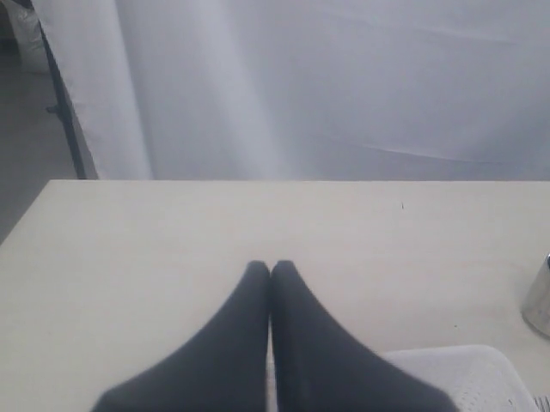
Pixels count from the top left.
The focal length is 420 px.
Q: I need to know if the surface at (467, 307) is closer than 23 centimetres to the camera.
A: Nope.
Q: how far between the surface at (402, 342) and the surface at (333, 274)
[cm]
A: About 11.9 centimetres, straight-line.
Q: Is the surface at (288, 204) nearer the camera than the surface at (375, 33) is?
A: Yep.
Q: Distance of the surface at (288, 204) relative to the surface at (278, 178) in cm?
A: Straight line: 42.5 centimetres.
